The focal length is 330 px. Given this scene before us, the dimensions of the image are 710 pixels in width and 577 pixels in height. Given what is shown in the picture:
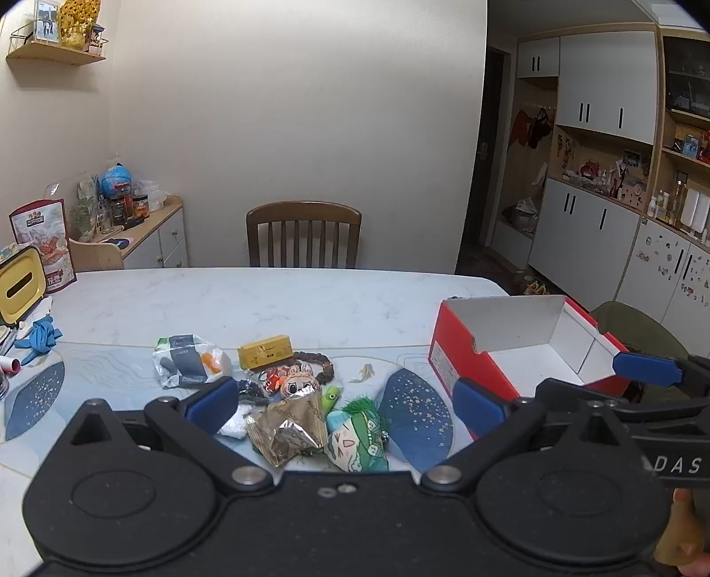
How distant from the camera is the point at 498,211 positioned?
2.935m

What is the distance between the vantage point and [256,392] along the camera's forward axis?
403 mm

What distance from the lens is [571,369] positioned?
494 mm

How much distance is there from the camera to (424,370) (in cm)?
48.7

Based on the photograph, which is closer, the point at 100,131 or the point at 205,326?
the point at 205,326

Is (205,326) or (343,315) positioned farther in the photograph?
(343,315)

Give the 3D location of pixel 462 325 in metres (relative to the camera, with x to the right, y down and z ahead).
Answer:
(0.145, 0.028, 0.407)

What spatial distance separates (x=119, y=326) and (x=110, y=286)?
0.199 m

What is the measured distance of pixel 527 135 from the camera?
8.265 feet

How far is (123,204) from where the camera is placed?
0.951 meters

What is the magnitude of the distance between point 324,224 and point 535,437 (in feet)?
4.149

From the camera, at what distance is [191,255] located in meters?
1.341

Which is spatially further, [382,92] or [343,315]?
[382,92]

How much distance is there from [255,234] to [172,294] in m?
0.631

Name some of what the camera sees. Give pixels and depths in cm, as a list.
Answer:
- marble table [275, 302]: 62.8 cm

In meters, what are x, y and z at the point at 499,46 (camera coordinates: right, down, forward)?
(1.383, -2.355, 2.116)

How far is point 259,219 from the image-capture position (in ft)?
3.898

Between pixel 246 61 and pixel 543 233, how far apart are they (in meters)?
2.406
